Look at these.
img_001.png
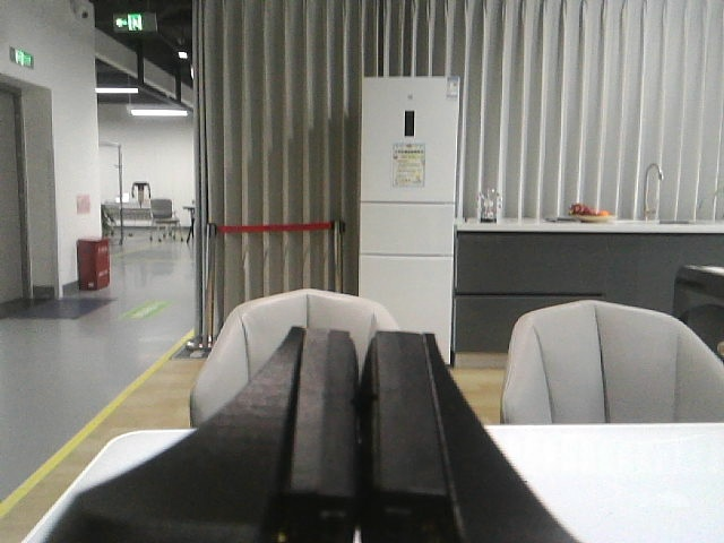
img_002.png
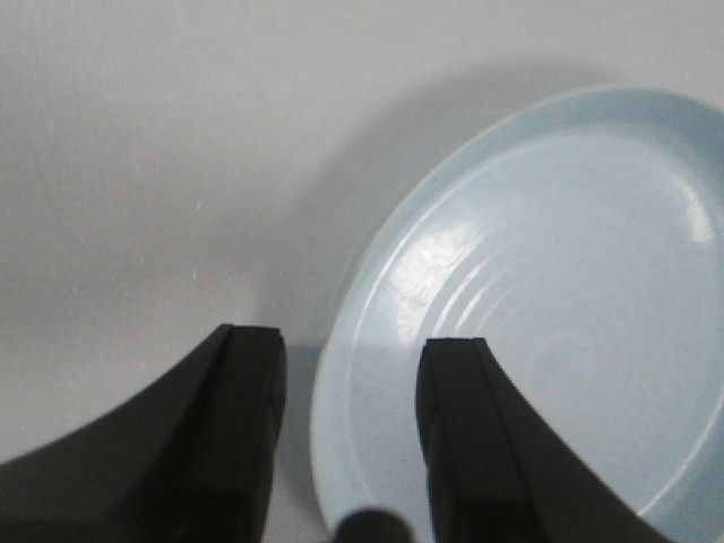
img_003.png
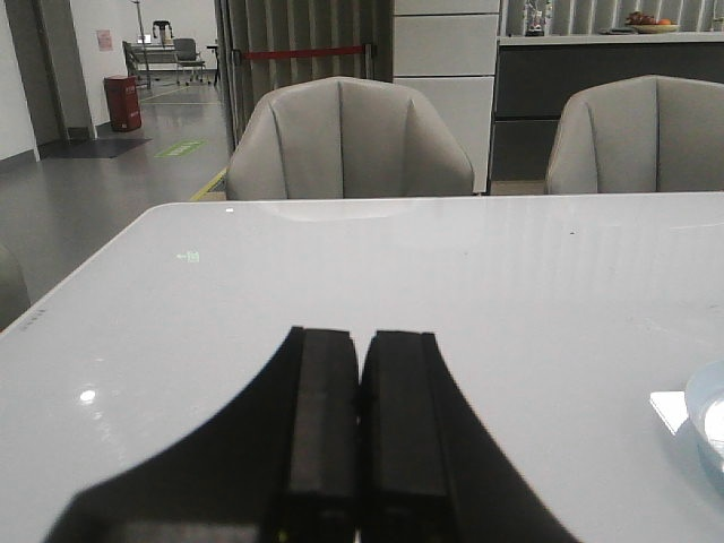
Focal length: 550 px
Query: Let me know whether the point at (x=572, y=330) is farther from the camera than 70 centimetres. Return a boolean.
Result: false
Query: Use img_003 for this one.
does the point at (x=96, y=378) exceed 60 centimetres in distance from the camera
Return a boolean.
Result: false
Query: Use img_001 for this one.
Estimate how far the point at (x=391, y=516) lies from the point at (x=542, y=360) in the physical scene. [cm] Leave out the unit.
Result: 113.7
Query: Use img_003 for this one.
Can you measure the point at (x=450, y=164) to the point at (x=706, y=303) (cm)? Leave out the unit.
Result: 59.6
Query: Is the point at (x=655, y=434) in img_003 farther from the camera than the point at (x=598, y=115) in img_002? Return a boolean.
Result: true
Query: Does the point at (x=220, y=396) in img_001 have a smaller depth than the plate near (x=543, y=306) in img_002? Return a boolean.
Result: false
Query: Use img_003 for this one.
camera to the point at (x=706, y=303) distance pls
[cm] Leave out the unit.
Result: 54.9
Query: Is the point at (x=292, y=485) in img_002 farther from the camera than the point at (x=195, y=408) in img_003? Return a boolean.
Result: false
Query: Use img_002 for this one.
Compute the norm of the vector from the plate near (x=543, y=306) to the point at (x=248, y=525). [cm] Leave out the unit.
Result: 13.2
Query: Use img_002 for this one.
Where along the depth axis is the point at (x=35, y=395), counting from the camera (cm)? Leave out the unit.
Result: 14.4
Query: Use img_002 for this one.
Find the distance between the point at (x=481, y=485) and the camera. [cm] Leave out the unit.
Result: 7.2
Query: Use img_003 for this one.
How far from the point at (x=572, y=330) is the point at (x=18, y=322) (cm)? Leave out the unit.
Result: 53.6
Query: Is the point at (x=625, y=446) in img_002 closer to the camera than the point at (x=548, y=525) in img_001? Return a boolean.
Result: false
